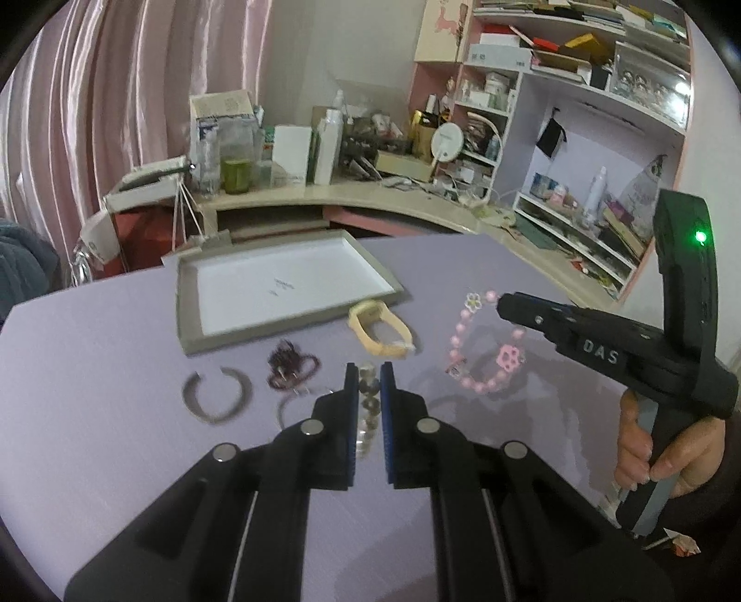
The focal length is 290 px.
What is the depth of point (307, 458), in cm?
6.6
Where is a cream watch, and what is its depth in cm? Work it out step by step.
Location: (369, 312)
Edge pixels: (361, 302), (401, 358)
Apparent size = √((401 − 361)² + (358 − 302)²) = 69 px
Actual size ≈ 8.0 cm
Depth = focal length × actual size / apparent size = 290 × 8.0 / 69 = 33.6 cm
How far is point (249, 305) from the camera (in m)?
0.356
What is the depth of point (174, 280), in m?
0.367
